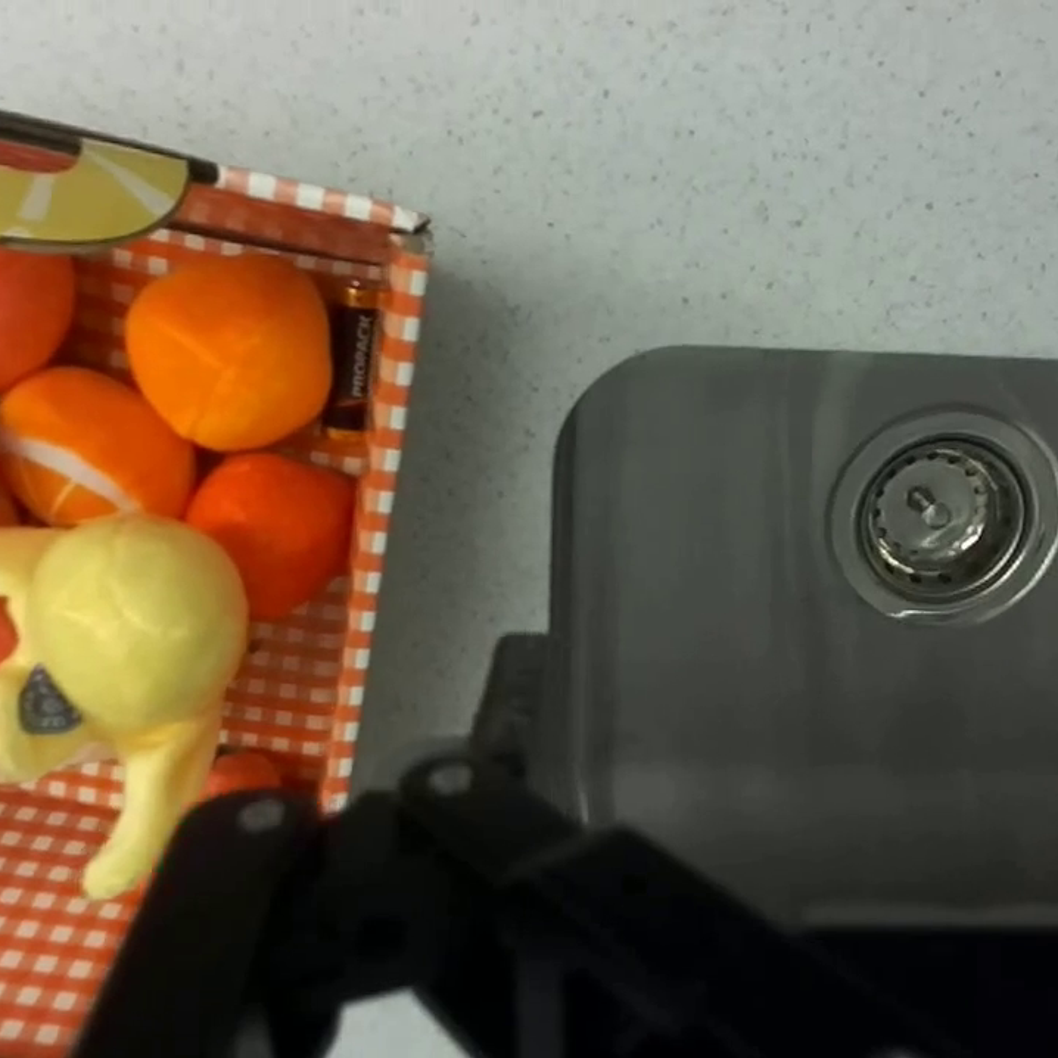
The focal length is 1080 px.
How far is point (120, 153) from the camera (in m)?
0.231
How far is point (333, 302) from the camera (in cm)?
32.1
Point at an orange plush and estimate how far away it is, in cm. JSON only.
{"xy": [227, 321], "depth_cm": 29.1}
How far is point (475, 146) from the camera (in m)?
0.328
